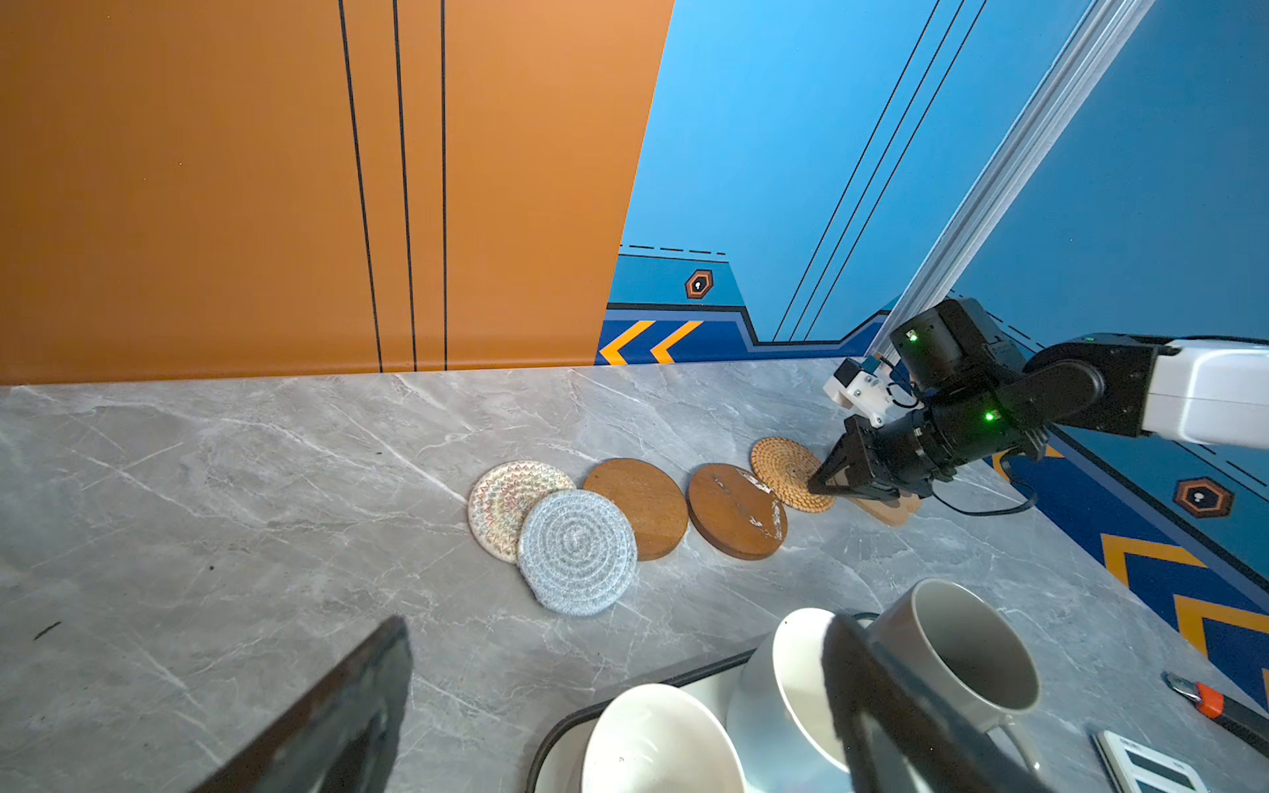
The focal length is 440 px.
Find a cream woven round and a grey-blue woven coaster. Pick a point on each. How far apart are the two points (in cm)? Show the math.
Cream woven round: at (517, 483), depth ≈ 43.5 cm
Grey-blue woven coaster: at (579, 554), depth ≈ 38.6 cm
Offset in the image plane ≈ 8.1 cm
Depth offset = 43.5 - 38.6 = 4.9 cm
Total distance = √(offset in the image plane² + depth offset²) = √(8.1² + 4.9²) = 9.5 cm
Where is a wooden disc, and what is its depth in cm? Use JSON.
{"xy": [733, 505], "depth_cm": 47.3}
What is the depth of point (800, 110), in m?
0.524
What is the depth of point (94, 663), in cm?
27.1
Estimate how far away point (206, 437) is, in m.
0.400
